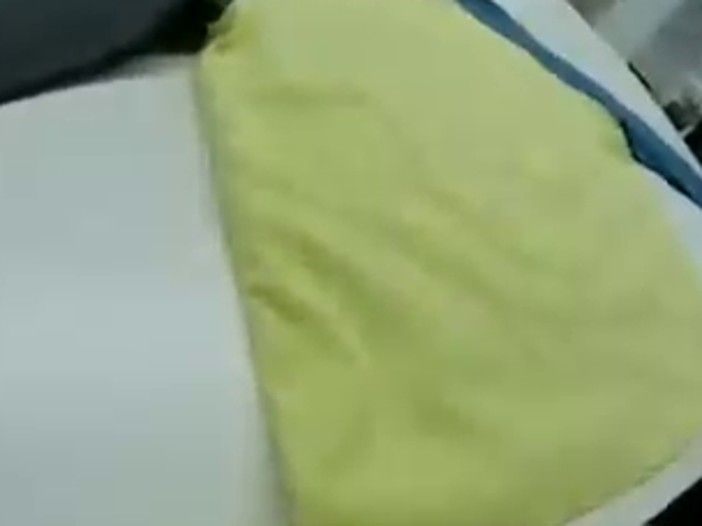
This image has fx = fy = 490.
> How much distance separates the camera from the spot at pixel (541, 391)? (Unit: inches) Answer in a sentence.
The range from the camera to the spot at pixel (541, 391) is 7.2 inches.
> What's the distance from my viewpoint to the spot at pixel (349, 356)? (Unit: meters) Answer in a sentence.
The spot at pixel (349, 356) has a depth from the camera of 0.154 meters.
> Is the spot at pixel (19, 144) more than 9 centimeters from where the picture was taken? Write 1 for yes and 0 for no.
1
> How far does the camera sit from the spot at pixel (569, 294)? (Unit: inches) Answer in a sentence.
In camera coordinates, the spot at pixel (569, 294) has a depth of 8.9 inches.
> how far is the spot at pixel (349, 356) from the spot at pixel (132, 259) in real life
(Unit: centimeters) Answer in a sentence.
The distance separating the spot at pixel (132, 259) and the spot at pixel (349, 356) is roughly 7.7 centimeters.
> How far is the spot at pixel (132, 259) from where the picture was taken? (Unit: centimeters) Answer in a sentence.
Measured from the camera, the spot at pixel (132, 259) is 14.6 centimeters away.
